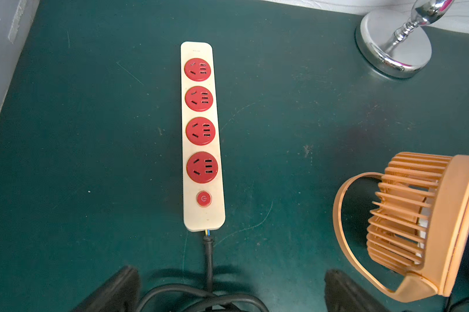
sideways and up-down gripper shift to the power strip seen at (201,135)	0.037 m left, then 0.015 m up
the power symbol seen at (204,199) distance (gripper tips)	0.125 m
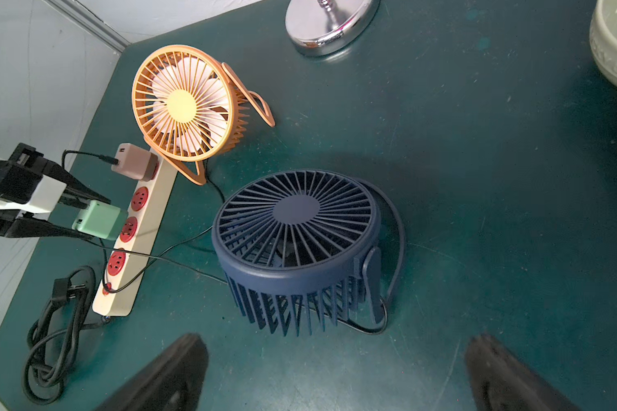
sideways and up-down gripper shift to the round orange plastic desk fan seen at (184,105)	0.188 m left, then 0.027 m up
the round navy-blue plastic desk fan seen at (293,226) distance (gripper tips)	0.118 m
